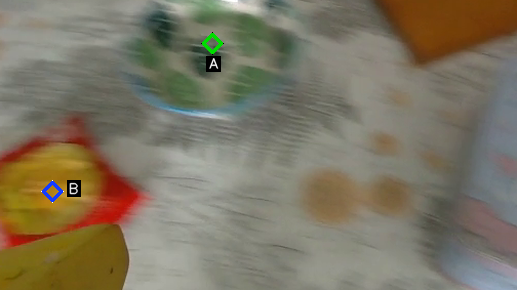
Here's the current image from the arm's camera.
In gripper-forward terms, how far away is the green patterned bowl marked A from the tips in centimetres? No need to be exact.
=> Approximately 25 centimeters.
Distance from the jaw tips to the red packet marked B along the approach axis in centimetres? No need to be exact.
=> Close to 13 centimeters.
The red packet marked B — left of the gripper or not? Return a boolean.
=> True
